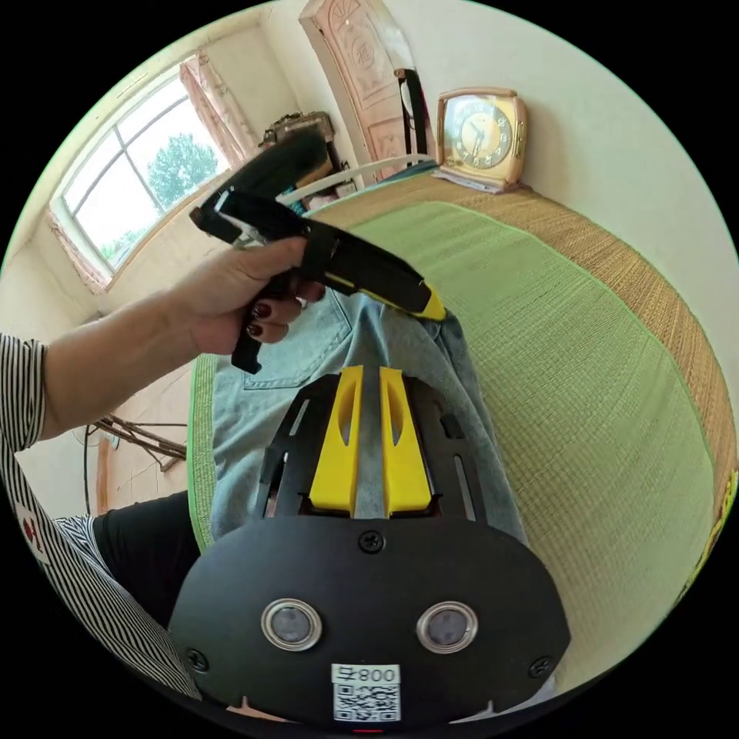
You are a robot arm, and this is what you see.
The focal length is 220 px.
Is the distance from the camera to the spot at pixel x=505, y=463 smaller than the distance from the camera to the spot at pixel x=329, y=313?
yes
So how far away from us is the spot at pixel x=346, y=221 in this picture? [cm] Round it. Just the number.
59
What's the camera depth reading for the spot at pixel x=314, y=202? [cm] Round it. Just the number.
180
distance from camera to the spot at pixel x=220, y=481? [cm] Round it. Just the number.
23
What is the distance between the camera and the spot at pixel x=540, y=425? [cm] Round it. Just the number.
20
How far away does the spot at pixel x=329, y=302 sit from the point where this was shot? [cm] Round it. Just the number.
35
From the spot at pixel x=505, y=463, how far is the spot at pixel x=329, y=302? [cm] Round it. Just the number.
34
